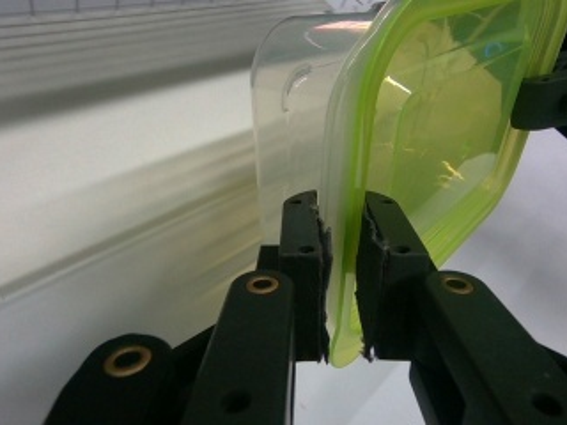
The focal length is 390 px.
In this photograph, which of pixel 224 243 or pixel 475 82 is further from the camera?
pixel 224 243

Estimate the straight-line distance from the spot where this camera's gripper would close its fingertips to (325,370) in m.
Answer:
0.101

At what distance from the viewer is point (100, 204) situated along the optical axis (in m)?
0.180

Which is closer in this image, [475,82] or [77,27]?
[475,82]

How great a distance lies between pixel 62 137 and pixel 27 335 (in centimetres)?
9.3

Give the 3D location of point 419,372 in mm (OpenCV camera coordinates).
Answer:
(26, 30, 71)

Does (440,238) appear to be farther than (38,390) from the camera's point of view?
Yes

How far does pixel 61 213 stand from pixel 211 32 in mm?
179

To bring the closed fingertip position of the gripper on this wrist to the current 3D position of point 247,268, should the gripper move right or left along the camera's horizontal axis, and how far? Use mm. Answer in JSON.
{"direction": "left", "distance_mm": 34}

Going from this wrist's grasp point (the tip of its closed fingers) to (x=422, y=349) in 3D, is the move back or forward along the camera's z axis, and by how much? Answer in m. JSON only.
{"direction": "back", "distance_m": 0.041}

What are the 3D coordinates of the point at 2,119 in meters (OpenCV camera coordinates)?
(-0.132, -0.044, 0.187)

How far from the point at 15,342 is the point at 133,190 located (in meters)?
0.078

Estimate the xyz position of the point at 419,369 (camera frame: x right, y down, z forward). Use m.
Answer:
(0.026, 0.030, 0.072)

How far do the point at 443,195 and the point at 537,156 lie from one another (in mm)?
262

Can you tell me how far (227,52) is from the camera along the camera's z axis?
0.907 feet

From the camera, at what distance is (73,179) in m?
0.182

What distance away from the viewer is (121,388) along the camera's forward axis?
5.3 centimetres

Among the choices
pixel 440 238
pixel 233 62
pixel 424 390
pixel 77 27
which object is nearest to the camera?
pixel 424 390

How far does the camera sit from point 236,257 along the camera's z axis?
0.671 ft

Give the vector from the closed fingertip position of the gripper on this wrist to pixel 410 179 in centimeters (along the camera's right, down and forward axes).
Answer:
(4.6, -2.3, 6.8)

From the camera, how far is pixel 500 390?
0.046 m

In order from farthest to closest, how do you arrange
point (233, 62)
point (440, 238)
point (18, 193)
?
point (233, 62) > point (440, 238) > point (18, 193)

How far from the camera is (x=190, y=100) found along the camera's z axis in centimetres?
23.7

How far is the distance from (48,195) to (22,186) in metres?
0.011

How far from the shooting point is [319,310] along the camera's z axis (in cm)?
8.0

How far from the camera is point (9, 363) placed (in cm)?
14.8

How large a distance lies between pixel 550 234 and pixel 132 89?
1.103ft
